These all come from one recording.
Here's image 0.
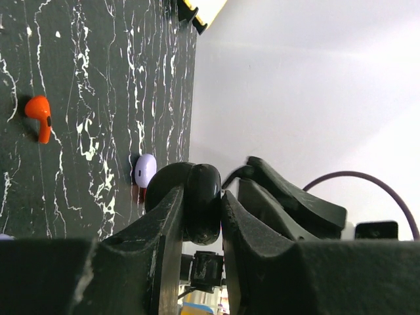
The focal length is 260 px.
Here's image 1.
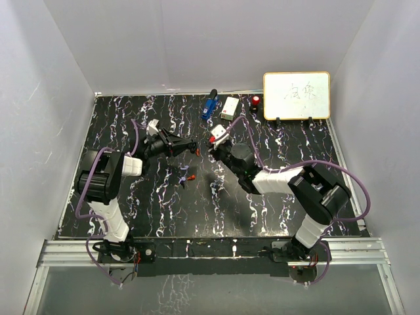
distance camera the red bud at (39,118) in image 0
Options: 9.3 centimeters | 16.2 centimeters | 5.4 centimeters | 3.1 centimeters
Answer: 16.2 centimeters
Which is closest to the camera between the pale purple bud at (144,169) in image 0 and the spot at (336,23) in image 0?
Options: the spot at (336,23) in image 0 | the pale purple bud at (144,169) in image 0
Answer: the pale purple bud at (144,169) in image 0
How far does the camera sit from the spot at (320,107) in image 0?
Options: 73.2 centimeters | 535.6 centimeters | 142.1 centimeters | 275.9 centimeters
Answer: 73.2 centimeters
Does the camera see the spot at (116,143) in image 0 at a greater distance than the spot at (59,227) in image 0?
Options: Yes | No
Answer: Yes
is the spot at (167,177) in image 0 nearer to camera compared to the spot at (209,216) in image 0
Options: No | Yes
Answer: No
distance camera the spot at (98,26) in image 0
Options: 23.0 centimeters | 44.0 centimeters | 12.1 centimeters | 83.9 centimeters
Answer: 23.0 centimeters
